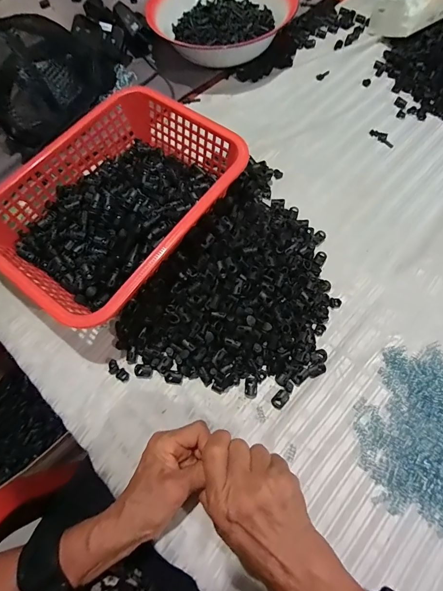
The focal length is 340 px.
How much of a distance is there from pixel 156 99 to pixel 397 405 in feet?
1.58

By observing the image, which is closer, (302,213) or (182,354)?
(182,354)

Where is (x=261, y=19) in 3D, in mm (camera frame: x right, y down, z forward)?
(72, -499, 590)

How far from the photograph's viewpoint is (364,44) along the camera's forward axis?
2.003ft

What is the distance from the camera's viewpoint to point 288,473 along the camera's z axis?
0.29 metres

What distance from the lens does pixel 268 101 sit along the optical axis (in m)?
0.56

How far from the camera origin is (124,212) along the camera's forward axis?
43.5cm

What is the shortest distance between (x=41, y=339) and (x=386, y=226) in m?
0.48

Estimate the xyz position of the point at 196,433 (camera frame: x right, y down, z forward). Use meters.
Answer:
(-0.023, 0.130, 0.324)

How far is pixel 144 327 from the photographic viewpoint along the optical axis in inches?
15.84

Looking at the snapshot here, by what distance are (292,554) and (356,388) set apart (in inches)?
7.23

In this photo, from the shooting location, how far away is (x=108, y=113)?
445 mm

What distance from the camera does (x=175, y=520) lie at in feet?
1.10

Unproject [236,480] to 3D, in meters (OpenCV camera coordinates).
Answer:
(0.012, 0.152, 0.283)

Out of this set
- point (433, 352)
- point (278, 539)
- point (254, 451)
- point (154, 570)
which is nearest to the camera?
point (278, 539)

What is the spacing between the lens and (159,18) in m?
0.58

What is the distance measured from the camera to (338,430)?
0.37 meters

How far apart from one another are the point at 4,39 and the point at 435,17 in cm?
70.4

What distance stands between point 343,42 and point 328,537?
0.78 m

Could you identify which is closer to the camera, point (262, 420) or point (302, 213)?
point (262, 420)

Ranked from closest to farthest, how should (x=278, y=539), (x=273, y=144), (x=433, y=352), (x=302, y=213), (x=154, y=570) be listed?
(x=278, y=539) < (x=154, y=570) < (x=433, y=352) < (x=302, y=213) < (x=273, y=144)

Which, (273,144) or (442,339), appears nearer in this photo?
(442,339)

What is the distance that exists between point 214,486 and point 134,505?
0.07m
